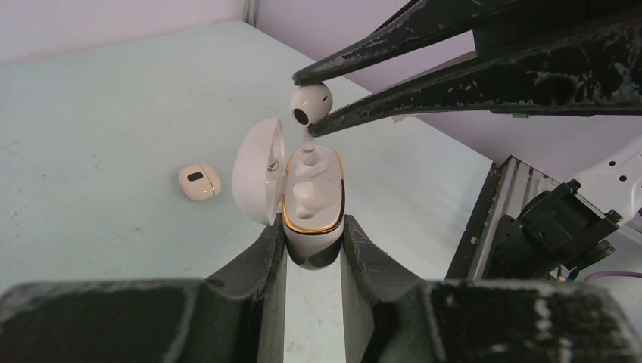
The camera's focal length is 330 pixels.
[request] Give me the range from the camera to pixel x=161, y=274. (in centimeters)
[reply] 33.5 cm
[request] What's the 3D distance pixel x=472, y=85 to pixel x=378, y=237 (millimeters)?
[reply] 369 mm
